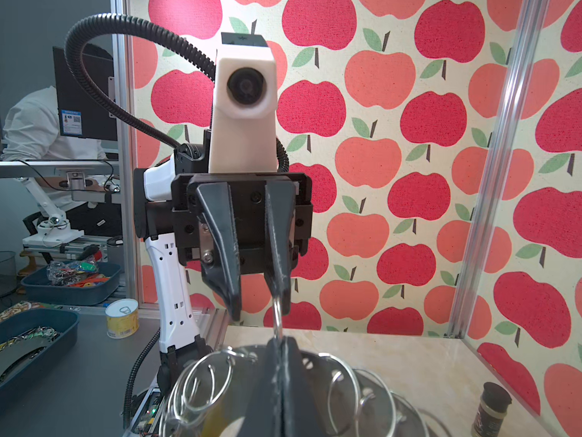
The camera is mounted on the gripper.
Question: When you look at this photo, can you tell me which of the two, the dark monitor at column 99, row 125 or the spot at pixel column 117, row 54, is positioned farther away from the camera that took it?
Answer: the dark monitor at column 99, row 125

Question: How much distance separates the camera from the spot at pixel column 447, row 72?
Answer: 69.1 centimeters

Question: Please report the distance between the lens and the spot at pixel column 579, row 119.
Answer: 57.3 centimeters

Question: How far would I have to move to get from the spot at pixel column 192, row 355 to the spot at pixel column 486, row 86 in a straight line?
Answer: 94.0 centimeters

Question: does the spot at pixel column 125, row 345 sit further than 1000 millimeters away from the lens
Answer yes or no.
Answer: no

